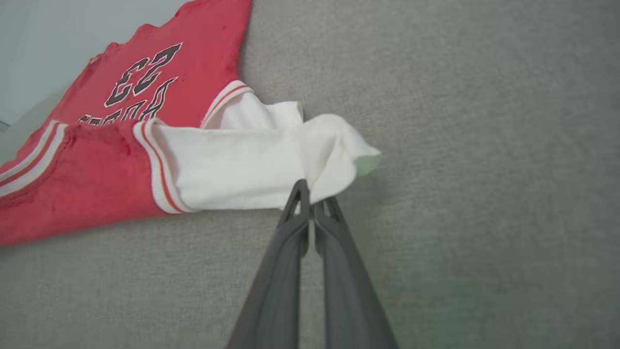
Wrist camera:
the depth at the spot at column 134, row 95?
0.256 metres, roughly.

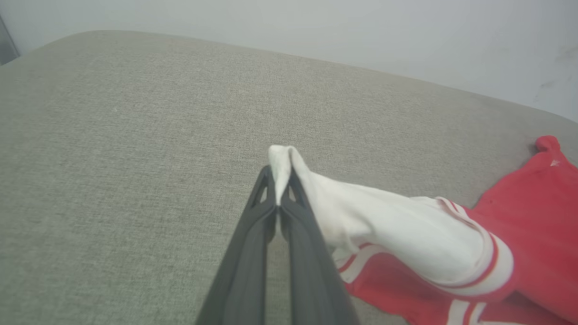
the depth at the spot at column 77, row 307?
0.111 metres, roughly.

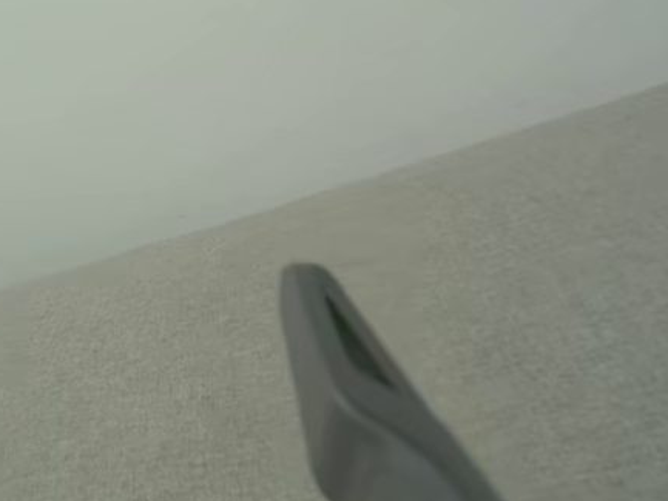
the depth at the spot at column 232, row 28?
0.576 metres, roughly.

